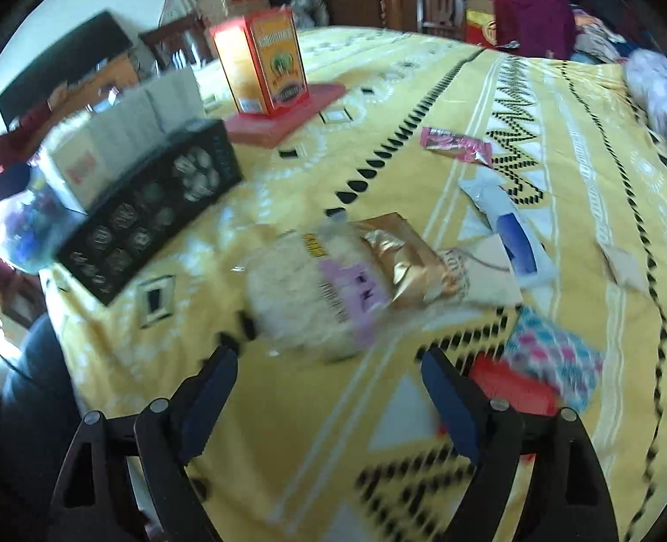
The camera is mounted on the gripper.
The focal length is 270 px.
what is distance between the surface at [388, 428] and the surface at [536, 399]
Straight line: 8.5 centimeters.
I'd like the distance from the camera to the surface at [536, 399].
Depth: 10.2 centimeters.
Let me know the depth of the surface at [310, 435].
Its depth is about 11.2 centimeters.
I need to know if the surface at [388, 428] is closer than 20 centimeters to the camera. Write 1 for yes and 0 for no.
1
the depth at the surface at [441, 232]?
Somewhere near 17.7 centimeters.
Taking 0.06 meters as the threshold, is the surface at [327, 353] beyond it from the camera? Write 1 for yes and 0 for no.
1
